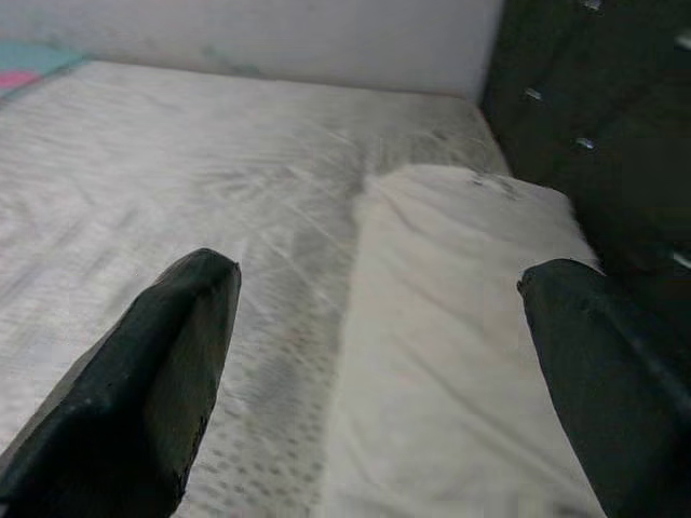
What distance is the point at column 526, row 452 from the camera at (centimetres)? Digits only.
32.8
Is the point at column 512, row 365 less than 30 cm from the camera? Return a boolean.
false
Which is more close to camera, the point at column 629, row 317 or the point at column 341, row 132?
point at column 629, row 317
